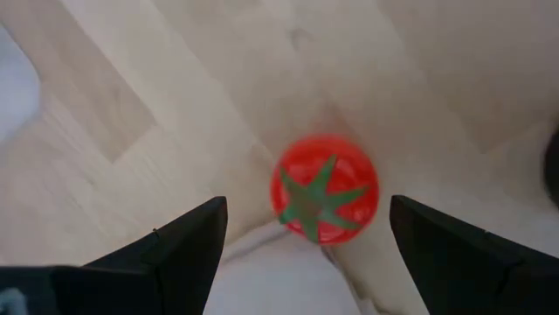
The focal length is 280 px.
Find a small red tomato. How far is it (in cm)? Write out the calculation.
Pixel: (325, 182)
Endpoints: (277, 163), (373, 213)
Size in the image = sqrt((373 - 277)**2 + (213 - 163)**2) = 108 px
True size ~ 5.0 cm
Distance from the camera = focal length * true size / size in the image = 280 * 5.0 / 108 = 13.0 cm
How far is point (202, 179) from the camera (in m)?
0.182
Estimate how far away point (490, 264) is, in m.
0.060
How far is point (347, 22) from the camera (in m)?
0.147
